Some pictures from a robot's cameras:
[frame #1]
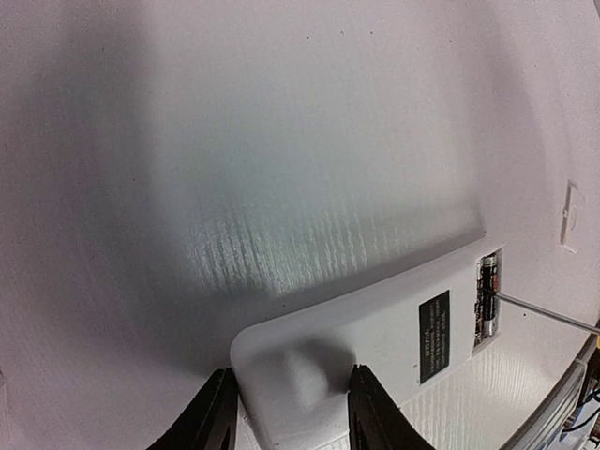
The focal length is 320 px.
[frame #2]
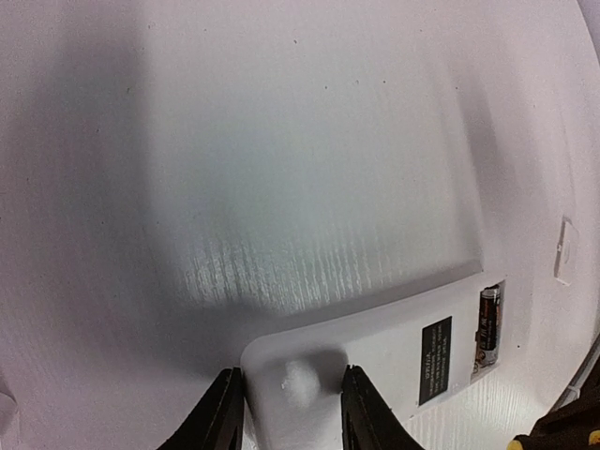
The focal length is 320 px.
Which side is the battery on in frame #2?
Right.
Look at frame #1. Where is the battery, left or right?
Right.
